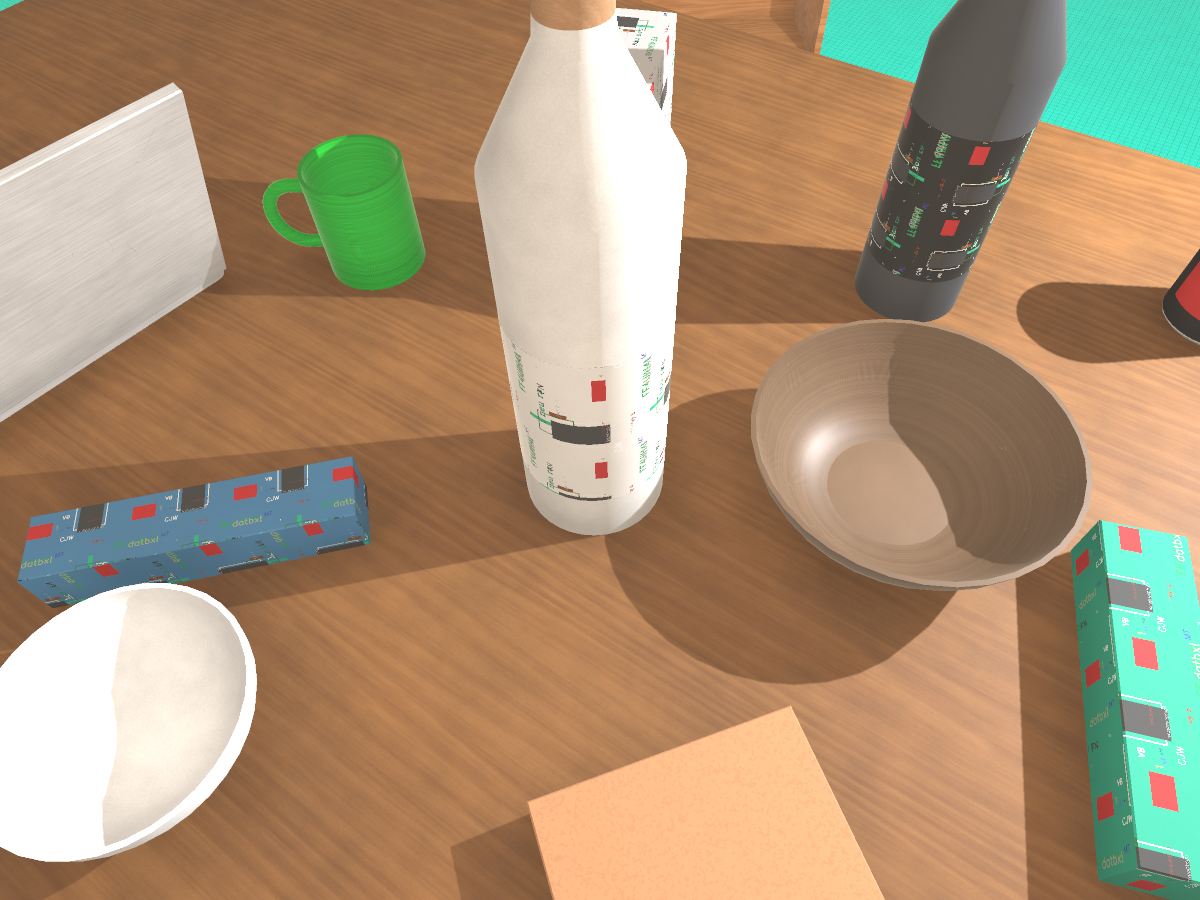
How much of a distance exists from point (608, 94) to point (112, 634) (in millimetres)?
385

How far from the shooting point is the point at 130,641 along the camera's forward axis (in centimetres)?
44.6

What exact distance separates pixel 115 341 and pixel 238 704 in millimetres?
318

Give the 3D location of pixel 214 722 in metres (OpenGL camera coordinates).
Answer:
(-0.206, -0.145, -0.431)

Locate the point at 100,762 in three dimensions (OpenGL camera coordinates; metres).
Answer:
(-0.260, -0.163, -0.421)

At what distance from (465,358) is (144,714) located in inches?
11.68

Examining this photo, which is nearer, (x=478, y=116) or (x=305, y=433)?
(x=305, y=433)

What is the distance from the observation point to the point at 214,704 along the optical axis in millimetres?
437

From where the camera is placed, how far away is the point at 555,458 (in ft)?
1.44

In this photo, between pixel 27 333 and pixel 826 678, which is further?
pixel 27 333

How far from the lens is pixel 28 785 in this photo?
0.40 metres

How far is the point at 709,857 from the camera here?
369mm

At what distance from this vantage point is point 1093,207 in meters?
0.67

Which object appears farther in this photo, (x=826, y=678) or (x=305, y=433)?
(x=305, y=433)

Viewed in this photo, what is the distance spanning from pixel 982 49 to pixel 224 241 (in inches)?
22.35

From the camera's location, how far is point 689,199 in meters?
0.69

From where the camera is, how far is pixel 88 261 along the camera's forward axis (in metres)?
0.51
